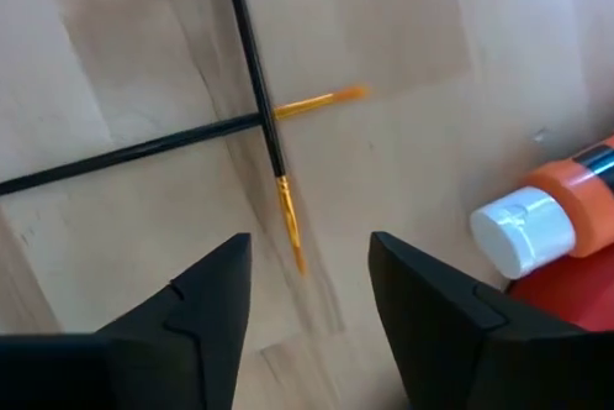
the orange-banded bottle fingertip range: 9.7 cm
